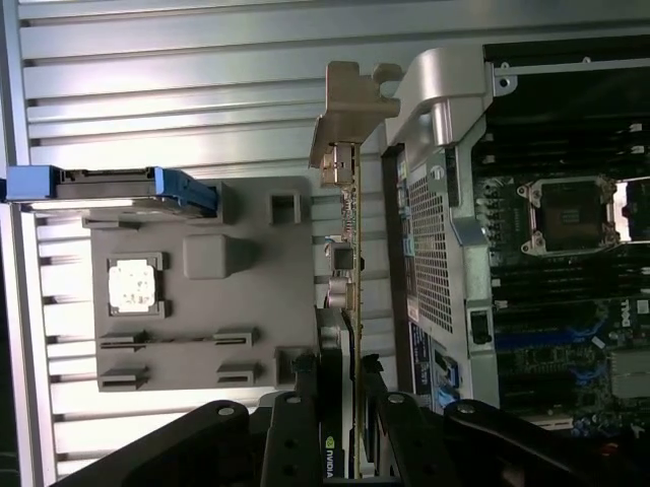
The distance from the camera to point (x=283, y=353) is 15.1 in.
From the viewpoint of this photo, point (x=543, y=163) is 15.1 in away.
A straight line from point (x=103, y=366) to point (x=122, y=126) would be 9.5 in long.
